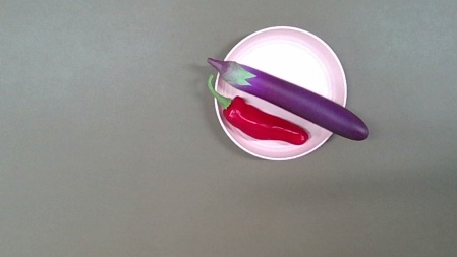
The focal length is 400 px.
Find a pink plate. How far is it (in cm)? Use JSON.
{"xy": [288, 53], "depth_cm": 59.6}
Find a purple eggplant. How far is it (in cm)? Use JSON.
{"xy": [249, 80], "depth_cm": 55.4}
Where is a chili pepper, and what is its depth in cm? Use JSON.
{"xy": [262, 126], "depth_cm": 58.1}
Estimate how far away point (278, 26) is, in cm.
59.8
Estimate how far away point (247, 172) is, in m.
0.639
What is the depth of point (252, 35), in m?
0.570
